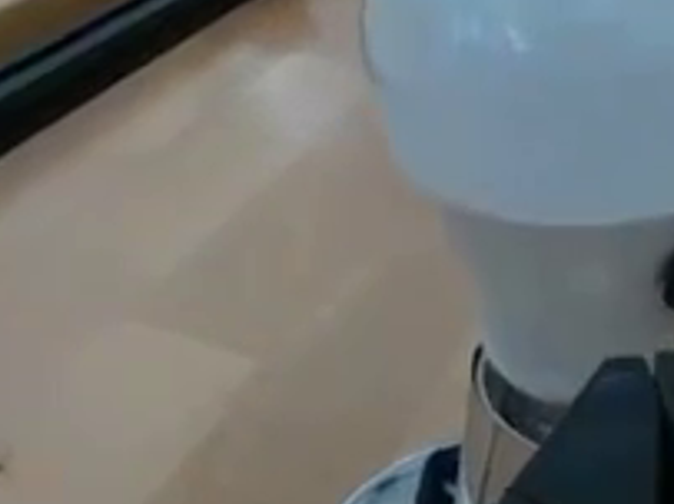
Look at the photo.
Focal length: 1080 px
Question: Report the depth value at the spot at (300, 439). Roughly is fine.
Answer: 27 centimeters

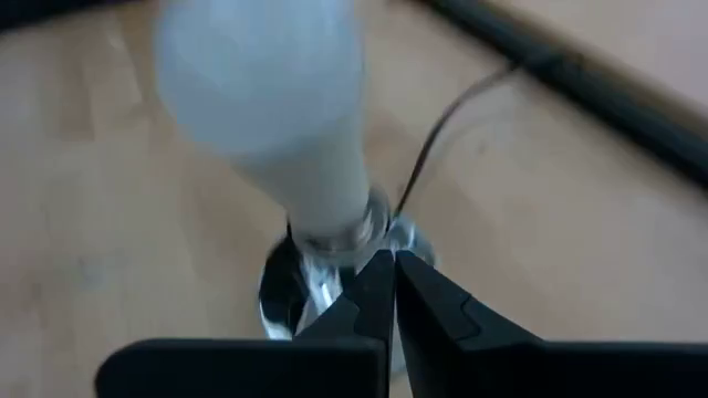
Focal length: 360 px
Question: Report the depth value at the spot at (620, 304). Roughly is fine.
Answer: 19 centimeters

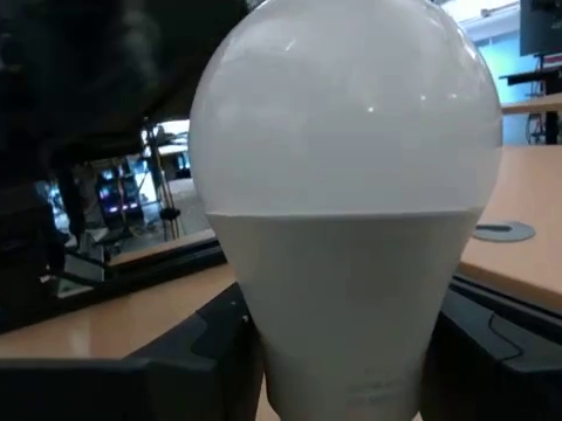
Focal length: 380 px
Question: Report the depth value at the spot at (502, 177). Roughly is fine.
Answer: 70 centimeters

